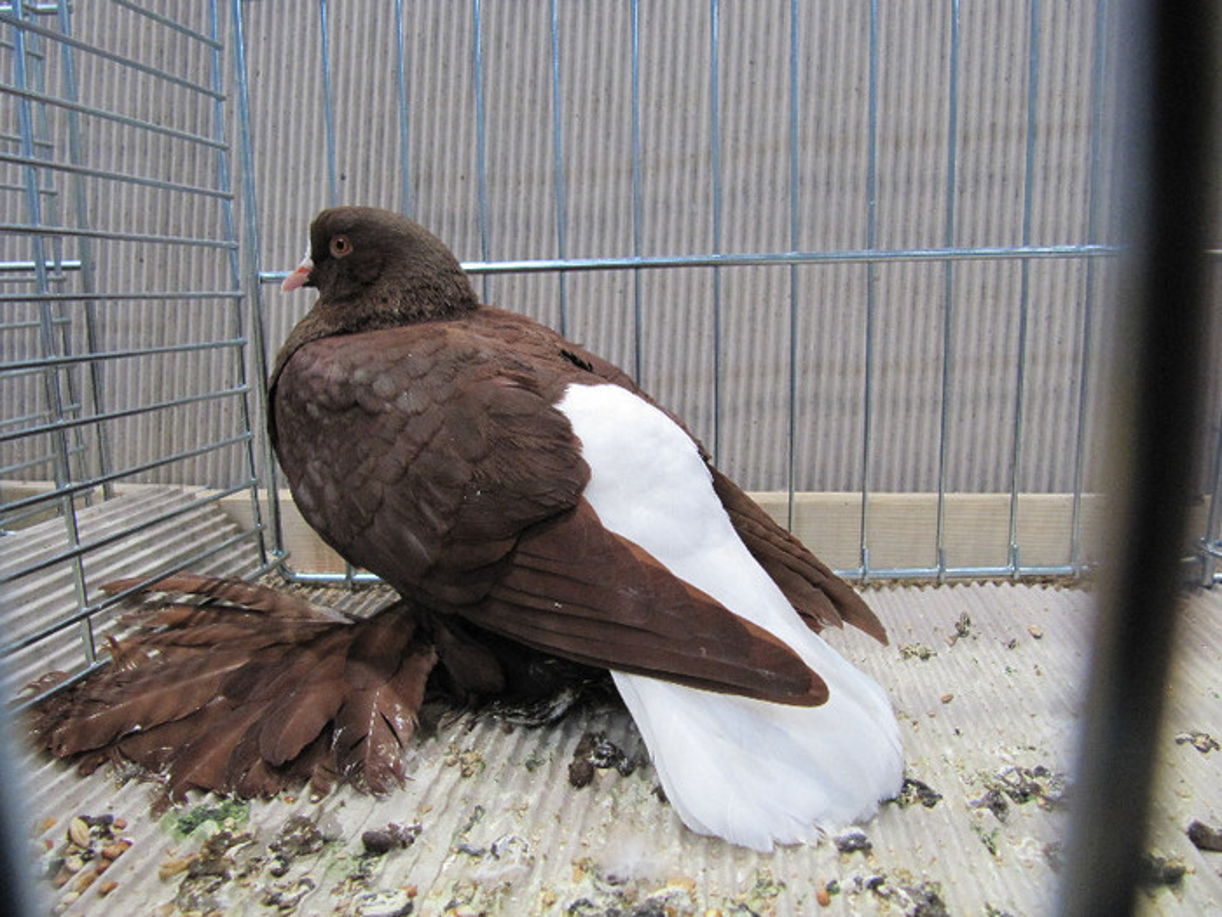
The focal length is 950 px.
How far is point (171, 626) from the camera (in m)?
0.343
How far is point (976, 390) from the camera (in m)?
0.459
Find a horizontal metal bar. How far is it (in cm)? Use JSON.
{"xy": [768, 259], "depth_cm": 38.9}
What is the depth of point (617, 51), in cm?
43.9
